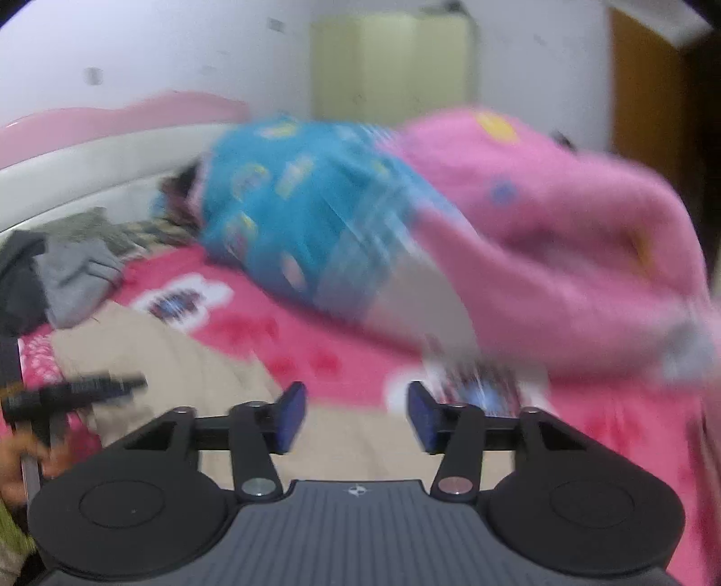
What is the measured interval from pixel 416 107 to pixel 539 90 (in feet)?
2.97

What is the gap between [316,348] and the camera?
532 mm

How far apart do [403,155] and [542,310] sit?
435 millimetres

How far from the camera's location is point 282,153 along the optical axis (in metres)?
0.85

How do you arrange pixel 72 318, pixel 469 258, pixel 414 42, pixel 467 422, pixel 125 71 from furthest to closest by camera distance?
pixel 414 42 → pixel 125 71 → pixel 72 318 → pixel 469 258 → pixel 467 422

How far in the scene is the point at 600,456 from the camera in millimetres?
60

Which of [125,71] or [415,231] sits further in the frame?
[125,71]

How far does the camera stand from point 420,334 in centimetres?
48.7

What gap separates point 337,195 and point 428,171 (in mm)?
229

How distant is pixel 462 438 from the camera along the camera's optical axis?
0.252ft

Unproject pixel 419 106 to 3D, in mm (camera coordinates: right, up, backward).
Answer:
(370, 1250, -1797)

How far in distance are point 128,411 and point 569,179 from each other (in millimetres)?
736

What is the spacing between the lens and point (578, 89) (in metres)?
1.56

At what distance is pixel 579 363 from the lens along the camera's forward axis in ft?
1.33

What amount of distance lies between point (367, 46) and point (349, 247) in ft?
6.56

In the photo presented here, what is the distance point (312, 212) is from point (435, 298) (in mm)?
238

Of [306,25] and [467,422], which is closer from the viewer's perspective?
[467,422]

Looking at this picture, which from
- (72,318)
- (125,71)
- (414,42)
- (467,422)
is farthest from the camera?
(414,42)

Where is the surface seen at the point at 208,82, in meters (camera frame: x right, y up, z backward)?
(-0.730, 1.105, -1.262)

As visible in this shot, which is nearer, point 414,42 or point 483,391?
point 483,391

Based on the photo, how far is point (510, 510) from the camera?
0.05 m

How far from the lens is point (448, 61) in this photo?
159.9 cm

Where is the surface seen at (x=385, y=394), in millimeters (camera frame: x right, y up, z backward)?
(34, -111, -439)
